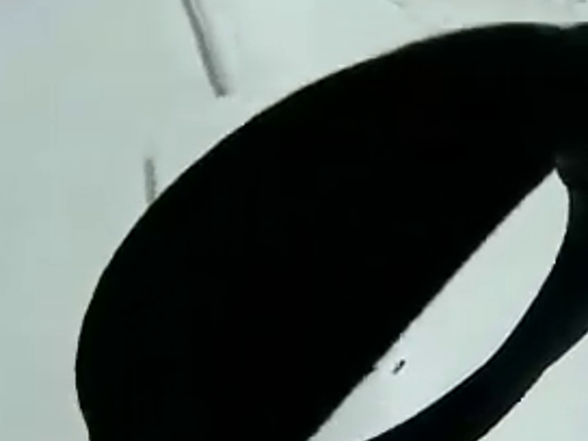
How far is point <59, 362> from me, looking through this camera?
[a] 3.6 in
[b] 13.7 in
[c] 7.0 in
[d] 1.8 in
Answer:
[c] 7.0 in
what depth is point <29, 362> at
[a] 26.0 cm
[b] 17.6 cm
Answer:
[b] 17.6 cm
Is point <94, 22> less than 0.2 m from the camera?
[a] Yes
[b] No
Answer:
[b] No
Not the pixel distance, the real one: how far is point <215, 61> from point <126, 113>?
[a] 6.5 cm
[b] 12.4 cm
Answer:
[a] 6.5 cm
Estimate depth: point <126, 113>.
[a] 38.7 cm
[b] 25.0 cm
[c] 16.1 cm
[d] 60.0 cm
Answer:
[b] 25.0 cm
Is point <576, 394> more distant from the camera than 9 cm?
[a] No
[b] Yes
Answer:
[b] Yes
